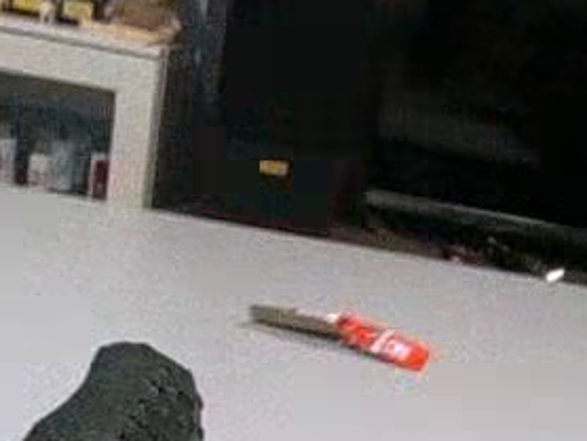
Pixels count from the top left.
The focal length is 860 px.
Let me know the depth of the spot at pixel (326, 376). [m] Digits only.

0.68

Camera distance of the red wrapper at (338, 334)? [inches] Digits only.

29

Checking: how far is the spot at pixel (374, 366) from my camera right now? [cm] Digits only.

72

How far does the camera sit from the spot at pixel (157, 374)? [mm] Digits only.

89

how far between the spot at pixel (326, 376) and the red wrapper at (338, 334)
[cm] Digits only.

7

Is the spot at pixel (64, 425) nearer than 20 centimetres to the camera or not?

Yes.

